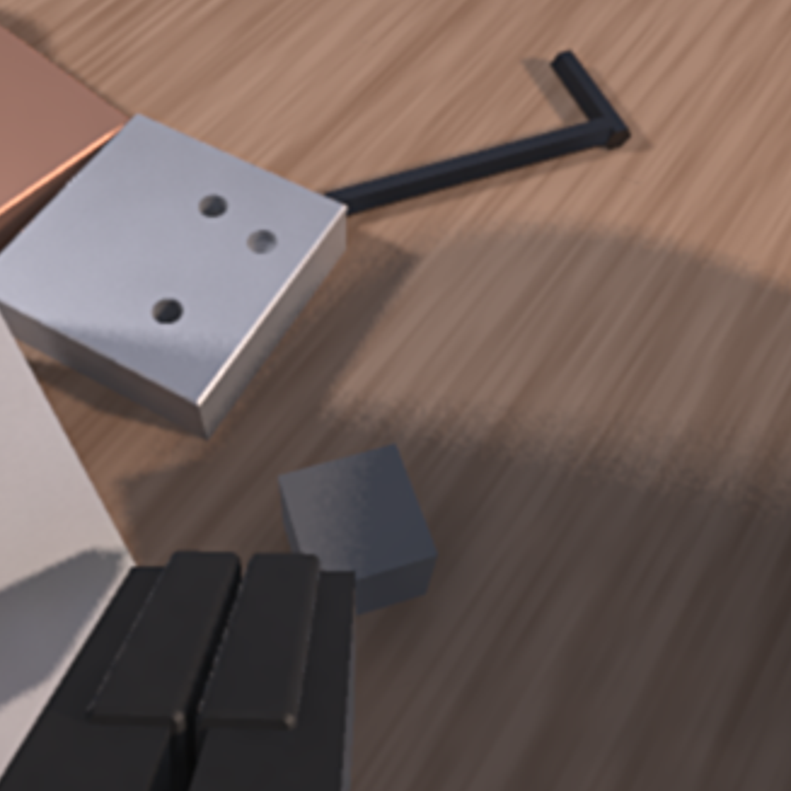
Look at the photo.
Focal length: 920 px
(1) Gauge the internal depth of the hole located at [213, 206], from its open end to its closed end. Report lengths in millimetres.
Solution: Approximately 6 millimetres
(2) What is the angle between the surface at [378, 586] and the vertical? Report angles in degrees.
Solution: Approximately 0 deg
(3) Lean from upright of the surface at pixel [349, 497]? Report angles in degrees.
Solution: Approximately 90 deg
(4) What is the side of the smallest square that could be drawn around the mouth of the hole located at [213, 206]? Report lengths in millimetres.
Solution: Approximately 7 millimetres
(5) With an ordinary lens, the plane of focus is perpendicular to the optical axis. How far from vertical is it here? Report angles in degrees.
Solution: Approximately 60 deg
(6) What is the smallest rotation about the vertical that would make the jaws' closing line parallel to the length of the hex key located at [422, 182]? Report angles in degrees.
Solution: Approximately 23 deg
